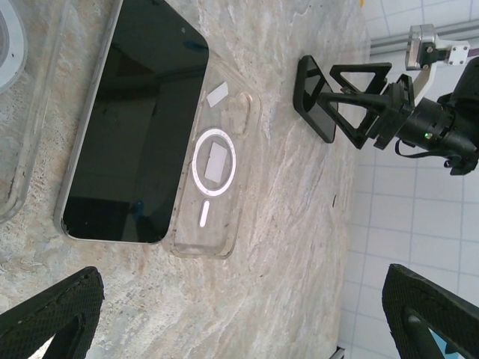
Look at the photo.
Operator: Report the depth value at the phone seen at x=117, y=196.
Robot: Around 6.4in
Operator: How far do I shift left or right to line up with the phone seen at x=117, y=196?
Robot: Left: 2.7in
